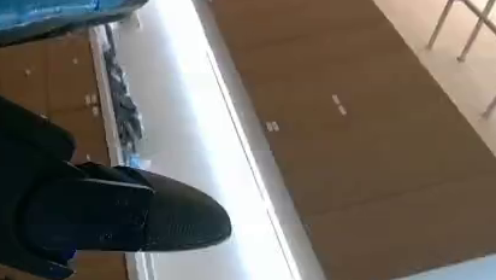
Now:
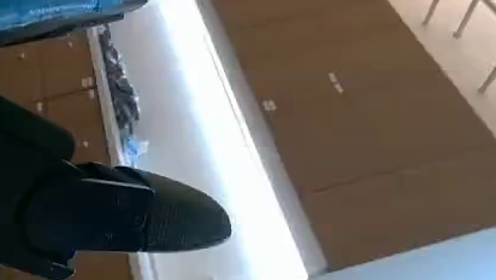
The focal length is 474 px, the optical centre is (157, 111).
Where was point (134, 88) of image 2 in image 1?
[137, 106]
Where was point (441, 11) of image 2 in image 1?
[444, 35]
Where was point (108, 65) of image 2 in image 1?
[112, 83]
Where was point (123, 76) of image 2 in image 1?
[126, 94]
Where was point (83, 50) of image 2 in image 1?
[88, 67]
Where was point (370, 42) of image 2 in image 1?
[373, 65]
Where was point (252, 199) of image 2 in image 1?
[254, 220]
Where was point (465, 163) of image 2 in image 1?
[469, 187]
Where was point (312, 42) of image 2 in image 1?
[316, 64]
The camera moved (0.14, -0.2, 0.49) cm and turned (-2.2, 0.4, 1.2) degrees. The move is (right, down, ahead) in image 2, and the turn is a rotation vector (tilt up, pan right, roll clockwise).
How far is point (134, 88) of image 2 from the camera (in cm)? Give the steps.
Match in image 1: (137, 106)
Lens distortion: small
Without the rotation = (137, 106) rotated by (2.2, -0.4, -1.2) degrees = (133, 88)
Parallax in x = 133 - 134 = -1 px, too small to triangulate
Depth: about 251.5 cm
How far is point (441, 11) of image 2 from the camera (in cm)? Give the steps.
Match in image 1: (444, 35)
Lens distortion: small
Without the rotation = (444, 35) rotated by (2.2, -0.4, -1.2) degrees = (440, 11)
Parallax in x = 440 - 441 = -1 px, too small to triangulate
Depth: about 257.9 cm
